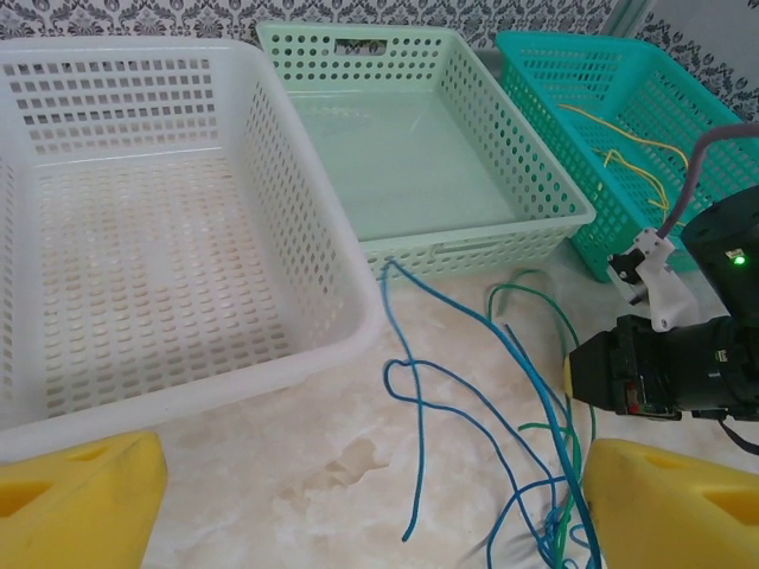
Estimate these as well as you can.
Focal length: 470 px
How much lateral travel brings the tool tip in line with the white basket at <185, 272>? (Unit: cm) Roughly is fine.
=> Something like 16 centimetres left.
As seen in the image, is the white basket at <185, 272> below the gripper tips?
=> No.
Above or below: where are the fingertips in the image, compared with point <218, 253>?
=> In the image, the fingertips are below point <218, 253>.
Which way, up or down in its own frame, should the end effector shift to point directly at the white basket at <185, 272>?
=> The gripper should go down.
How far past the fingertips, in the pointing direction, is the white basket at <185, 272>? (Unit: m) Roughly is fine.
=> Around 0.29 metres to go.
